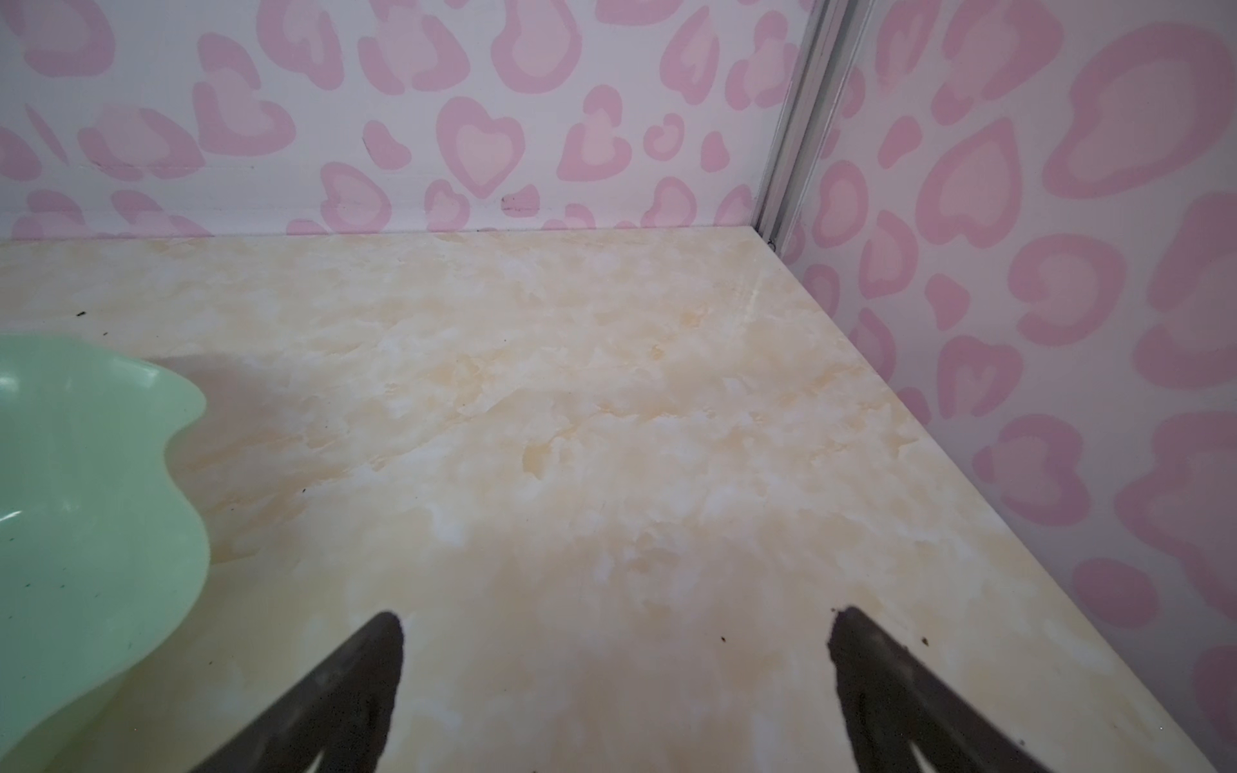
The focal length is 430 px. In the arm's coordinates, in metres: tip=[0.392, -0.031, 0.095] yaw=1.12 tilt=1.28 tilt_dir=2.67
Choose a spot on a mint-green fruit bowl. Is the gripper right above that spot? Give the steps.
Mint-green fruit bowl: pixel (105, 549)
Spot straight below the gripper: (594, 728)
Offset right in the image ≈ -0.190 m
Offset up in the image ≈ 0.049 m
Image right, in the arm's axes = (cos(yaw), sin(yaw)) = (cos(1.12), sin(1.12)) = (0.436, 0.900)
Image up, in the arm's axes = (-sin(yaw), cos(yaw)) = (-0.900, 0.436)
Move = offset right × image right + offset up × image up = -0.190 × (0.436, 0.900) + 0.049 × (-0.900, 0.436) = (-0.127, -0.150) m
New position = tip + move = (0.392, -0.031) + (-0.127, -0.150) = (0.265, -0.181) m
Length of the move = √((-0.127)² + (-0.150)²) = 0.197 m
Lined up (within 0.02 m)? 0.197 ≥ 0.02, so no
